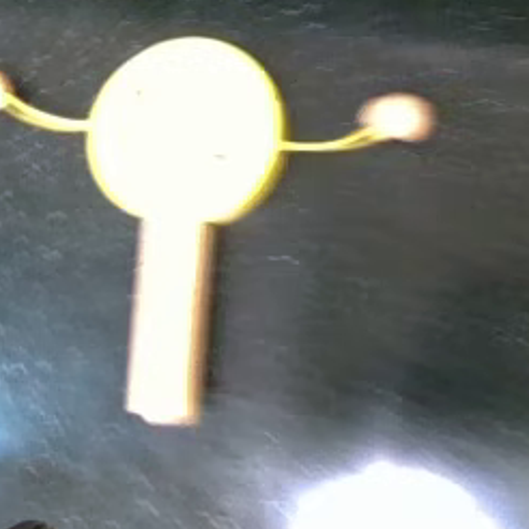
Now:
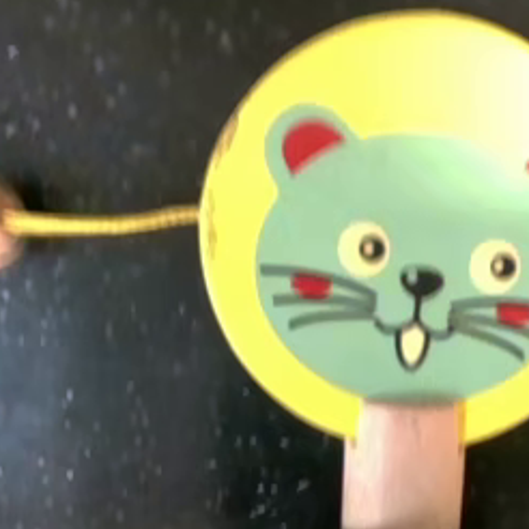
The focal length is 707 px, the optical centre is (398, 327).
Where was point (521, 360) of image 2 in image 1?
[231, 189]
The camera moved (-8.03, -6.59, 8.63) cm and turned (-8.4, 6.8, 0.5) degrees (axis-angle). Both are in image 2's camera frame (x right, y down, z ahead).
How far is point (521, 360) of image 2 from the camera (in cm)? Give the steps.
Match in image 1: (231, 189)
Lens distortion: small
Without the rotation = (231, 189) rotated by (8.4, -6.8, -0.5) degrees = (128, 72)
Shift in x = 128 − 521 = -393 px
Pixels from centre = 128 − 398 = -270 px
Depth = (focal length × move right − pixels from centre × move ahead) / shift = (707 × (-8.03) − (-270) × 8.63) / (-393) = (-5677.21 − (-2330.1)) / (-393) = -3347.11 / (-393) = 8.5 cm
